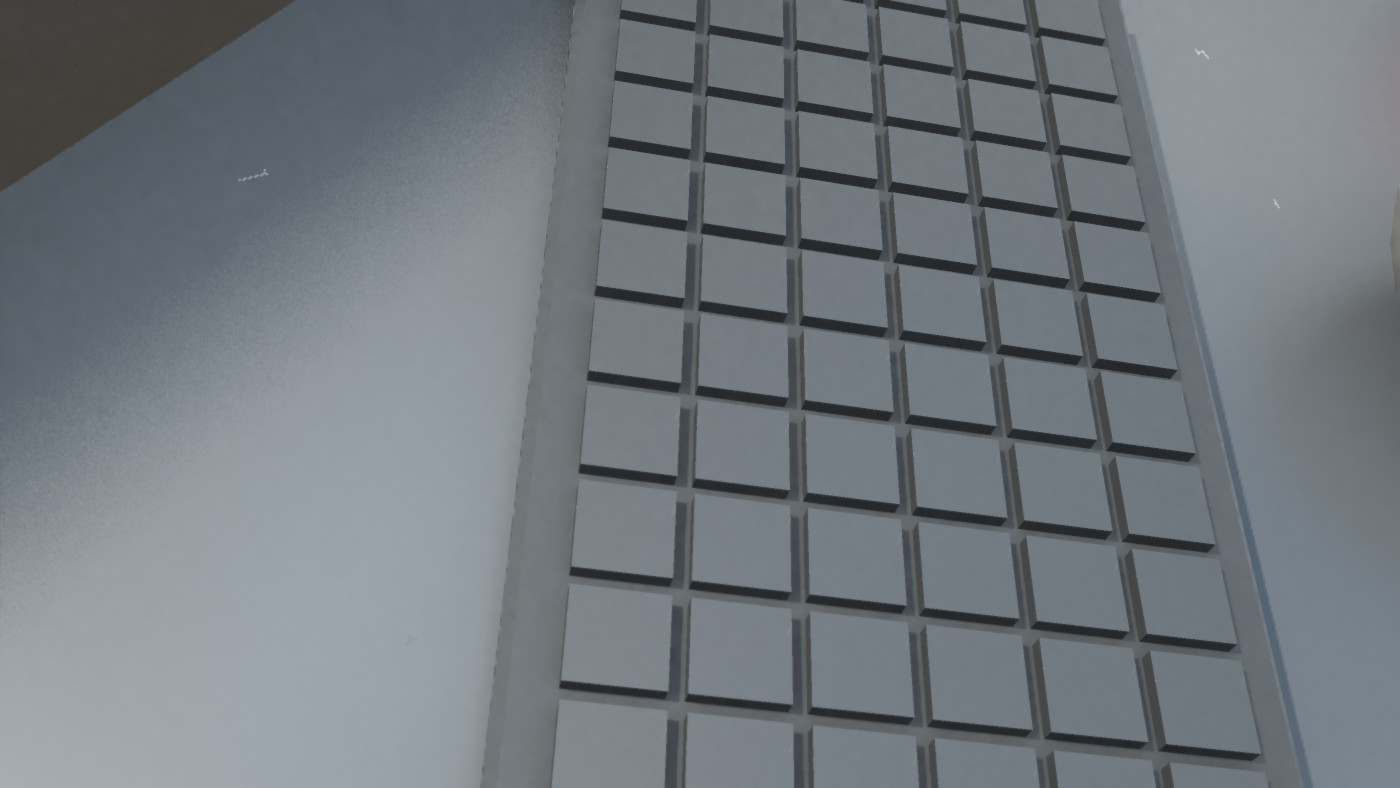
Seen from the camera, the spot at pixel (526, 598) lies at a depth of 0.218 meters.
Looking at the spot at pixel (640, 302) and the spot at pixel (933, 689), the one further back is the spot at pixel (640, 302).
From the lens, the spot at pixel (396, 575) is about 0.231 meters away.
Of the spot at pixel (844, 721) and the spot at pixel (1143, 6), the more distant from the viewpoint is the spot at pixel (1143, 6).
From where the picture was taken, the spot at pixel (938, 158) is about 0.290 meters away.
